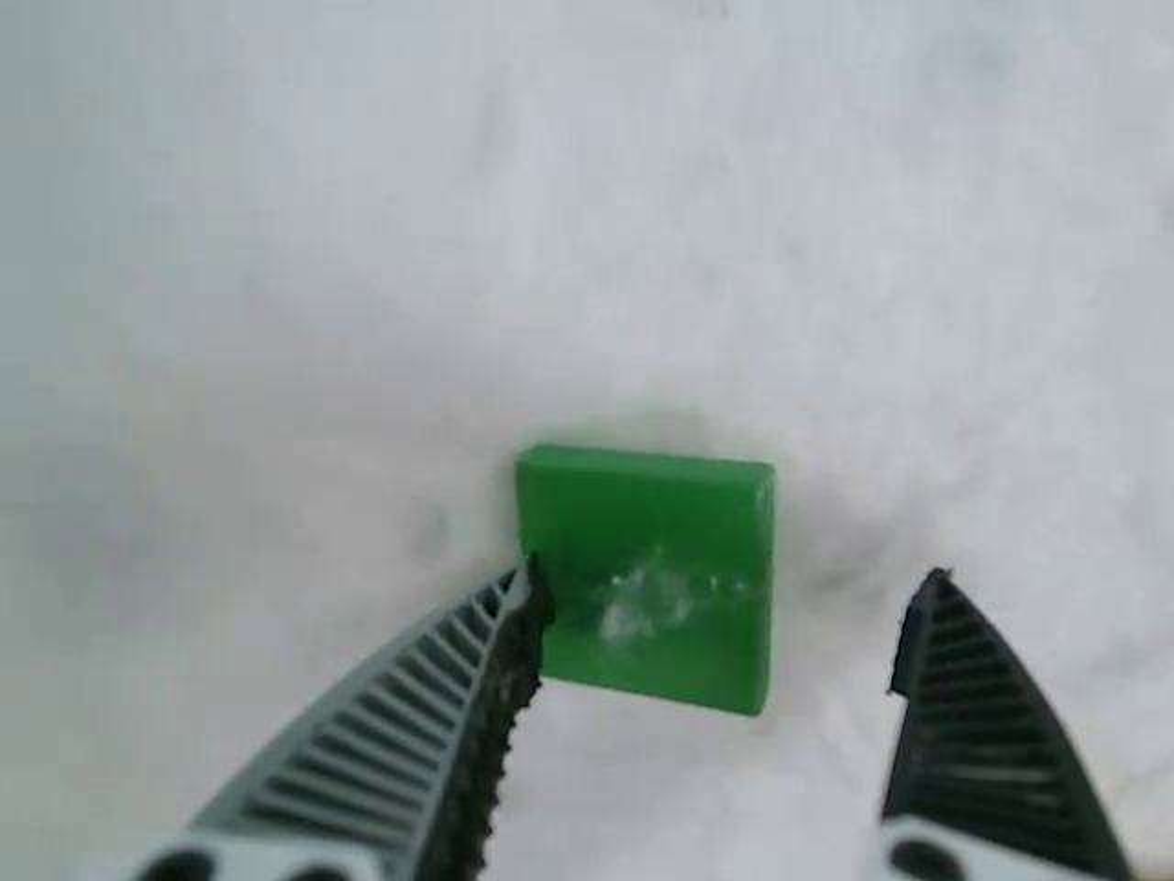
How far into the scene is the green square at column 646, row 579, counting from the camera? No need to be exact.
5 inches
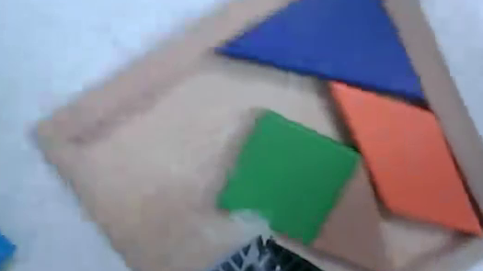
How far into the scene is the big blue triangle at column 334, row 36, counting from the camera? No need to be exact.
5 inches
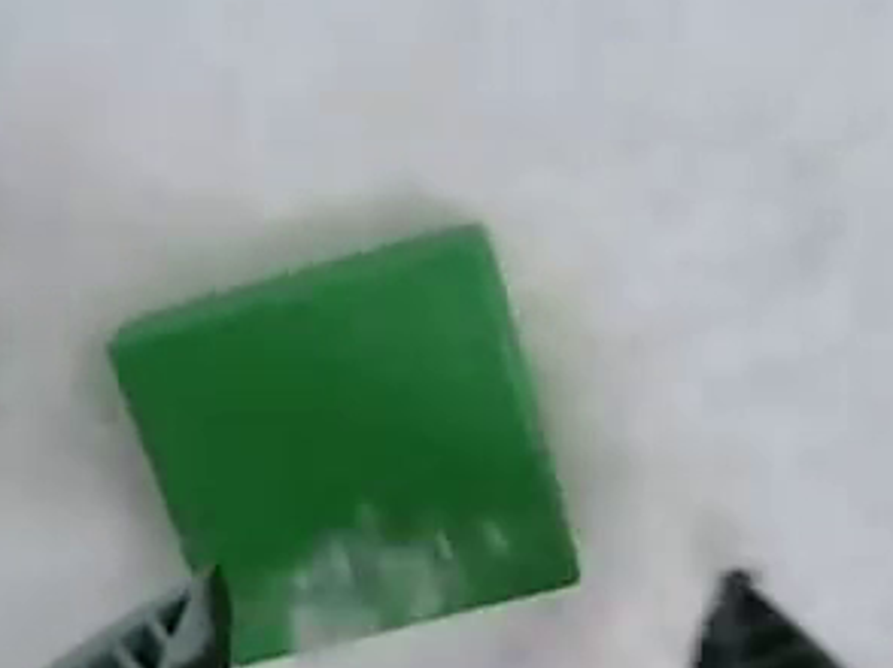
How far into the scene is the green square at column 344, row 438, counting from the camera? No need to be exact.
5 inches
